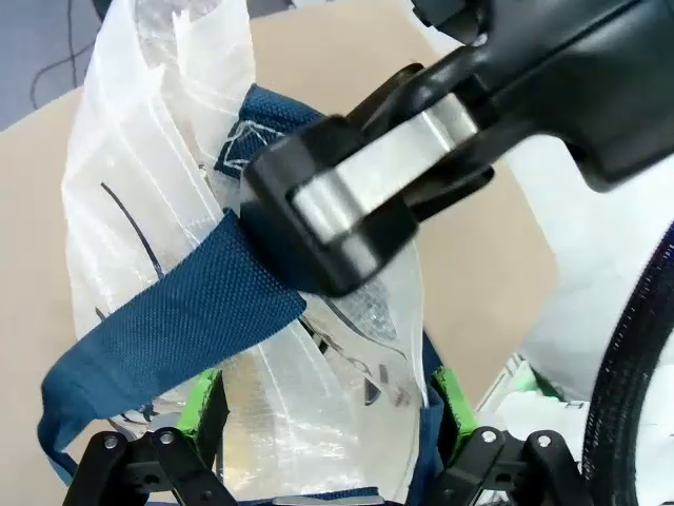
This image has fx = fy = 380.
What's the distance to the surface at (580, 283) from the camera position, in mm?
The z-distance from the camera to the surface at (580, 283) is 1168 millimeters.

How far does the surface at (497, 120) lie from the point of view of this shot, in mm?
Seen from the camera, the surface at (497, 120) lies at a depth of 61 millimeters.

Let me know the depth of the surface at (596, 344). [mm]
From the lens, the surface at (596, 344) is about 1337 millimeters away.

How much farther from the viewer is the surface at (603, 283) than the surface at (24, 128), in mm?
With the surface at (24, 128) set to zero depth, the surface at (603, 283) sits at 829 millimeters.

